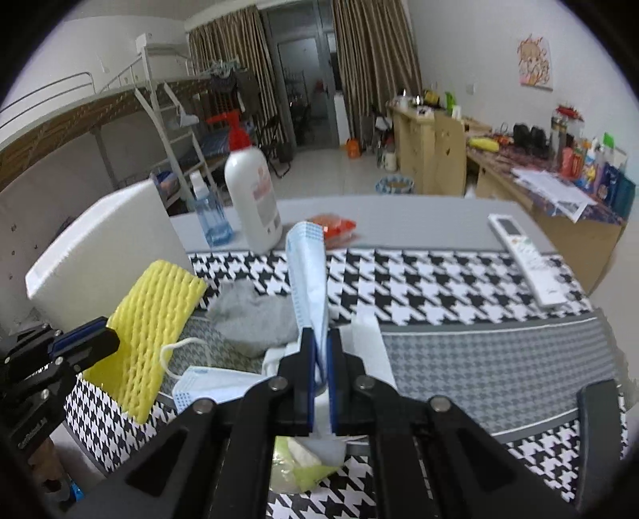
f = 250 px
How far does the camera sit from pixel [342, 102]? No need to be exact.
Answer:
Roughly 9 ft
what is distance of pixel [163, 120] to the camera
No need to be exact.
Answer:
Roughly 5 ft
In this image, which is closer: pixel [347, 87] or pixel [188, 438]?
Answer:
Pixel [188, 438]
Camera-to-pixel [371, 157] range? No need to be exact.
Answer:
Roughly 9 ft
